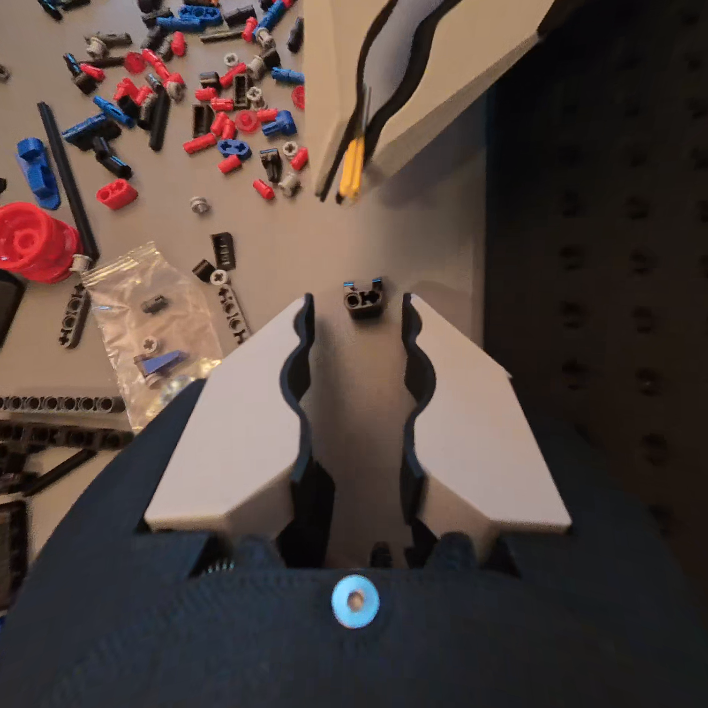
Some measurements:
**how much further is the spot at pixel (660,395) than the yellow axle at pixel (351,169) from the cam
Round it.**
3 centimeters

**how much further is the red wheel hub at pixel (25,242) than the dark pegged mat at pixel (639,327) from the cam
Round it.**
4 centimeters

**how much further is the grey table at pixel (420,230) than the spot at pixel (423,43) from the cam
Round it.**
7 centimeters

**how much further is the spot at pixel (650,25) than the spot at pixel (229,407) from the cam
Round it.**
6 centimeters

**Calculate the distance from the yellow axle at pixel (351,169) to the red wheel hub at pixel (25,242). Round it.**
17 centimeters

**depth from camera for the spot at pixel (596,461)
Round it.**
7 centimeters

**how far away is the spot at pixel (131,192) from the camera in this shot
Round it.**
18 centimeters

